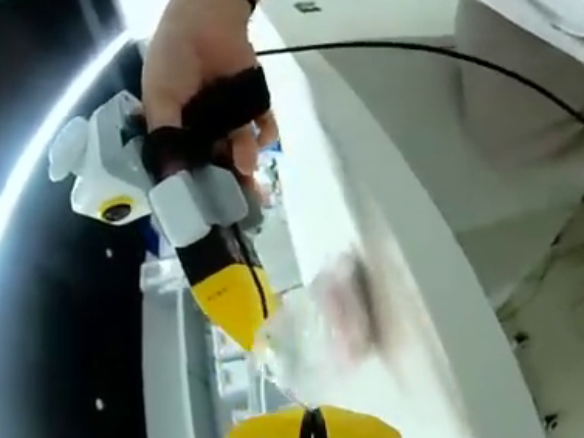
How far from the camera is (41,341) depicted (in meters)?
1.83

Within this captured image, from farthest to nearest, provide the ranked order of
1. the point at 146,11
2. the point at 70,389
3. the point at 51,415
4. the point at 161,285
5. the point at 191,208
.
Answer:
the point at 146,11
the point at 161,285
the point at 70,389
the point at 51,415
the point at 191,208

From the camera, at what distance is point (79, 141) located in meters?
0.15

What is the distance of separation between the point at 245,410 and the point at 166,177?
8.683 feet

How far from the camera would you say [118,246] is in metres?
3.50

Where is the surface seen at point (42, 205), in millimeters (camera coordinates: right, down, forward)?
(-2240, -216, 2324)

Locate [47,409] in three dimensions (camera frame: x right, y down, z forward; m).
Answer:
(-1.831, 1.283, 1.577)

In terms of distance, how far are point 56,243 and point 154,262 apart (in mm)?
1098

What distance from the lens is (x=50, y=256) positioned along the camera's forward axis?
228.4 centimetres

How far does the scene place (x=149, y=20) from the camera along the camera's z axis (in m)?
3.59

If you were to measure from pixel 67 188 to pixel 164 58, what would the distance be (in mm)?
3418

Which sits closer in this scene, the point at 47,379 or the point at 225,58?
the point at 225,58

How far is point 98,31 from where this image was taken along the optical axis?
134.28 inches

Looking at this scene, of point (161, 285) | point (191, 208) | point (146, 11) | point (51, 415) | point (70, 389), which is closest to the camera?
point (191, 208)

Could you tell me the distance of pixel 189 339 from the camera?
267.8 centimetres

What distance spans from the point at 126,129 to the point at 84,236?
3402mm

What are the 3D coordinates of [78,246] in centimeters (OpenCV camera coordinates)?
(-210.6, 19.8, 272.5)

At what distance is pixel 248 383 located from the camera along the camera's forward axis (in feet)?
7.25

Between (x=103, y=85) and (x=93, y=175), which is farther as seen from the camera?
(x=103, y=85)

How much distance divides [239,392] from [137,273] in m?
2.29

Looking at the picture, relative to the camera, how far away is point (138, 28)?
12.067 ft

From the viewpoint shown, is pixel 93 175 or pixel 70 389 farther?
pixel 70 389

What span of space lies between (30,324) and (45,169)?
4.798ft
